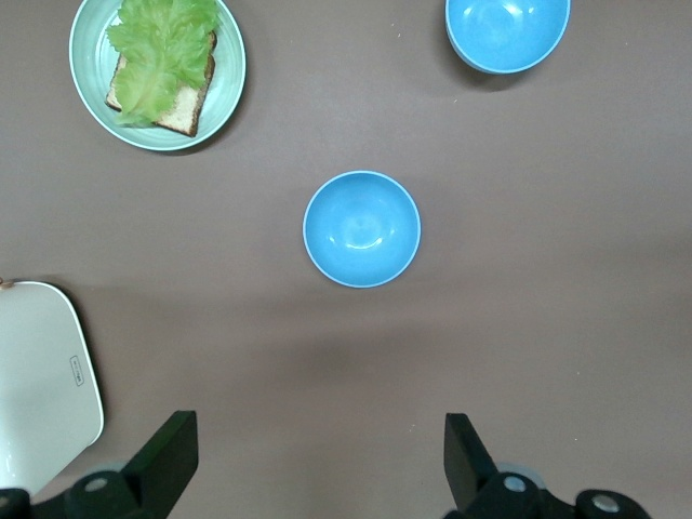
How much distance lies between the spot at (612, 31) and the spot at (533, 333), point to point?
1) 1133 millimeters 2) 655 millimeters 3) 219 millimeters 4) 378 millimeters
4
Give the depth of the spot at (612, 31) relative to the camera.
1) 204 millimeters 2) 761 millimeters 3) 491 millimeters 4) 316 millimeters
3
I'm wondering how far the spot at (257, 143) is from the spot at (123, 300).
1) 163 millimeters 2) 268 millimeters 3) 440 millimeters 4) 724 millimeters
2
